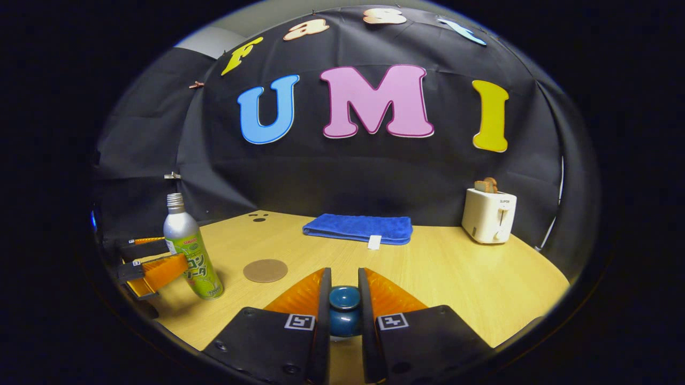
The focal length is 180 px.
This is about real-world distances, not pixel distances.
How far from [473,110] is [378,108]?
0.364m

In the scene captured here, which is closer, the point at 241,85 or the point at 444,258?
the point at 444,258

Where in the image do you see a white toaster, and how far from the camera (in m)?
[489, 215], 0.358 m

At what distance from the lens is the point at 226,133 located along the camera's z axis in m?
0.682

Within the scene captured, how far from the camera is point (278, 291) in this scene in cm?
25.1

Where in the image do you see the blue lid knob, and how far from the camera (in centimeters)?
[344, 299], 9.2 centimeters

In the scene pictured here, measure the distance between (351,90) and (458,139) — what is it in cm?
42.9

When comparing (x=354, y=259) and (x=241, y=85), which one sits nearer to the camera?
(x=354, y=259)

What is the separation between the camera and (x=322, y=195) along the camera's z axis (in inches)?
27.79

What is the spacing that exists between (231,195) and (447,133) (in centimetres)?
103.9

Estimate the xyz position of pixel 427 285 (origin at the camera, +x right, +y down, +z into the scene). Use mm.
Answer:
(164, 195, 260)

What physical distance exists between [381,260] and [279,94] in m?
0.773

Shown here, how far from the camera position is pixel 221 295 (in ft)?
0.643

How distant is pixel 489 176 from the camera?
1.537ft

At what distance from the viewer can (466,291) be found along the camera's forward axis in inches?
8.24

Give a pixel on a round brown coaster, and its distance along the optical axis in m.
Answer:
(265,270), 0.310 m

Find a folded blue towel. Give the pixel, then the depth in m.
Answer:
(358, 228), 0.569 m

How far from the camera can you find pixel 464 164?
1.619 feet

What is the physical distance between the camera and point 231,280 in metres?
0.253

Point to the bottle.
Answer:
(191, 251)

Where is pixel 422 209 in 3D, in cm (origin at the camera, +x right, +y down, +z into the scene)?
(30.6, 5.7, 60.9)

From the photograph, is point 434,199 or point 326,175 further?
point 326,175
